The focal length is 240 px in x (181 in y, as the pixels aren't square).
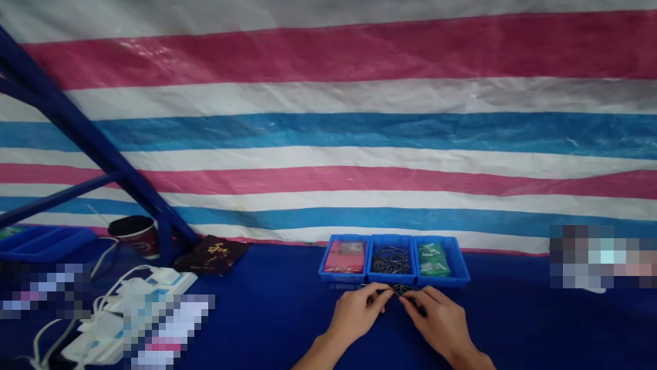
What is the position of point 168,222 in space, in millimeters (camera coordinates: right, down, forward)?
(-395, 125, 632)

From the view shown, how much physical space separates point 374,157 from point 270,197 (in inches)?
10.24

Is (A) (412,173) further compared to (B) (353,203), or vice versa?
(B) (353,203)

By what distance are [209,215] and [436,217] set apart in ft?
1.798

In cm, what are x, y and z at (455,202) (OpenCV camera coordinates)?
(27.2, 4.9, 49.1)

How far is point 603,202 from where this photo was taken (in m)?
0.407

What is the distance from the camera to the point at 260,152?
506 millimetres

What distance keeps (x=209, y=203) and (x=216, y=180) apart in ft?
0.300

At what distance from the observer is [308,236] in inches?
23.53

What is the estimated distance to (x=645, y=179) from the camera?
0.370 metres

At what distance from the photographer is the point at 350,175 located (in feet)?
1.680

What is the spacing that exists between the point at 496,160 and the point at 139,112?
622mm

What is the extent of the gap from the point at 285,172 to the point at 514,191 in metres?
0.456

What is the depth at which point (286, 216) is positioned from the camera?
59.0cm

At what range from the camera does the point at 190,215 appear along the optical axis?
2.097 ft

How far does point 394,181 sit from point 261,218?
1.108 feet

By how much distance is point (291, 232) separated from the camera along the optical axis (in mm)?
606

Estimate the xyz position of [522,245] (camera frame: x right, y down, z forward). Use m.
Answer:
(0.433, 0.175, 0.478)

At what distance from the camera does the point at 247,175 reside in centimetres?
53.3

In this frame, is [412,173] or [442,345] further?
[412,173]

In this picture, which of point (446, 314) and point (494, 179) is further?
point (494, 179)
